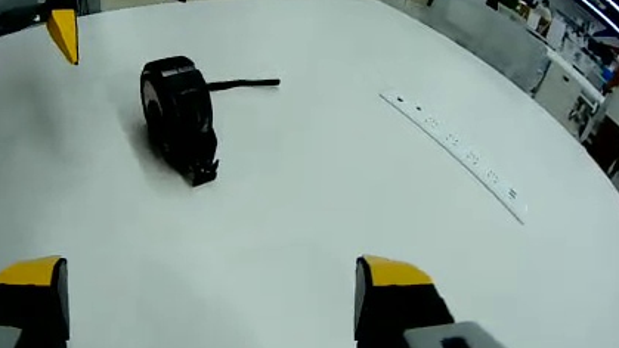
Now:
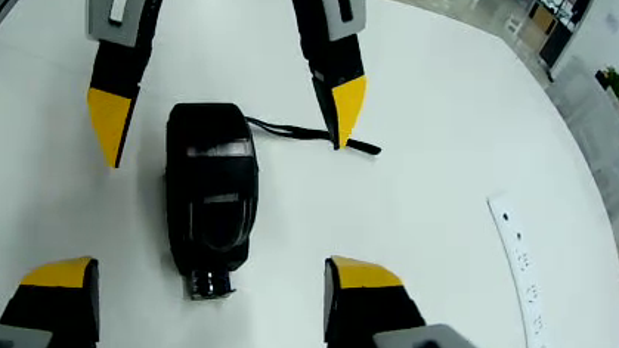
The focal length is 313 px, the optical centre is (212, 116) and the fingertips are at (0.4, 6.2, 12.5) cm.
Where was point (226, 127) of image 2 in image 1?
[180, 61]
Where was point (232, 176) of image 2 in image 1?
[194, 77]
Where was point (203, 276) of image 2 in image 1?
[195, 166]
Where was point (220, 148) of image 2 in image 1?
[182, 68]
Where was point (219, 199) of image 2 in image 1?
[189, 91]
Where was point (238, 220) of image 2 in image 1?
[203, 111]
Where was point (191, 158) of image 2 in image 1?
[166, 77]
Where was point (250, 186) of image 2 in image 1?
[204, 89]
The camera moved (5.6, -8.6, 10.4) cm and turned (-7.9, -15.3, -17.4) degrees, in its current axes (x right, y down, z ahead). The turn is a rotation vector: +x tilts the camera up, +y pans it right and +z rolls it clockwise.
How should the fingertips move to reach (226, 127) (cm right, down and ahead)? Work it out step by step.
Match in image 1: (180, 61)
Lens distortion: small
With the camera's turn undone = (180, 61) rotated by (7.9, 15.3, 17.4) degrees = (289, 20)
Parallax in y = 20 - 127 = -107 px
Pixels from centre = 20 - 116 = -96 px
Depth = (focal length × move down - pixels from centre × move ahead) / parallax = (313 × (-8.6) - (-96) × 10.4) / (-107) = (-2691.8 - (-998.4)) / (-107) = -1693.4 / (-107) = 15.8 cm
Right of the camera = (x - centre x) × depth / focal length = (226 - 212) × 15.8 / 313 = 0.7 cm
Down from the camera = (y - centre y) × depth / focal length = (127 - 116) × 15.8 / 313 = 0.6 cm
From the fingertips = (right, down, depth) - fingertips = (0.7, 0.6, 15.8) - (0.4, 6.2, 12.5) = (0.3, -5.6, 3.3) cm
Would closing now pinch that exact spot? no
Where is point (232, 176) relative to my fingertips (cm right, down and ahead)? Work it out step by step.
Match in image 1: (194, 77)
Lens distortion: small
With the camera's turn undone = (194, 77) rotated by (7.9, 15.3, 17.4) degrees = (298, 40)
Parallax in y = 40 - 176 = -136 px
Pixels from centre = 40 - 116 = -76 px
Depth = (focal length × move down - pixels from centre × move ahead) / parallax = (313 × (-8.6) - (-76) × 10.4) / (-136) = (-2691.8 - (-790.4)) / (-136) = -1901.4 / (-136) = 14.0 cm
Right of the camera = (x - centre x) × depth / focal length = (232 - 212) × 14.0 / 313 = 0.9 cm
Down from the camera = (y - centre y) × depth / focal length = (176 - 116) × 14.0 / 313 = 2.7 cm
From the fingertips = (right, down, depth) - fingertips = (0.9, 2.7, 14.0) - (0.4, 6.2, 12.5) = (0.5, -3.5, 1.5) cm
Would closing now pinch that exact spot? no
